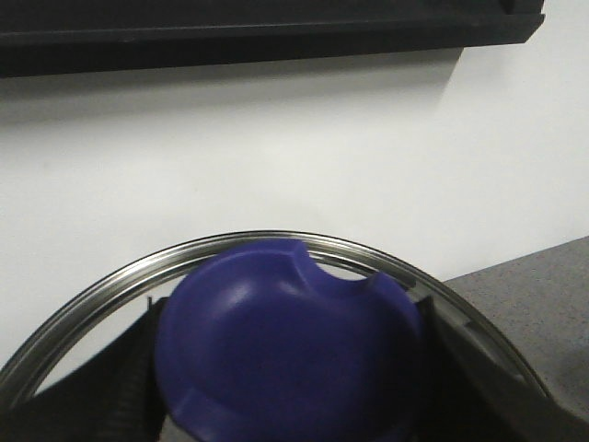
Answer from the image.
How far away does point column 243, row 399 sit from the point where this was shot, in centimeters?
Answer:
I'd say 9.0 centimeters.
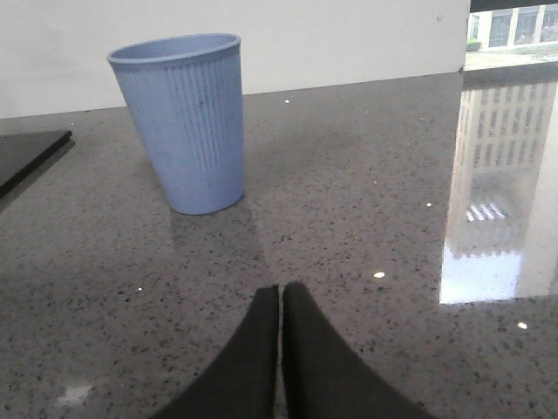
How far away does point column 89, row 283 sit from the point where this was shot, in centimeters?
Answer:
I'd say 23.9 centimeters.
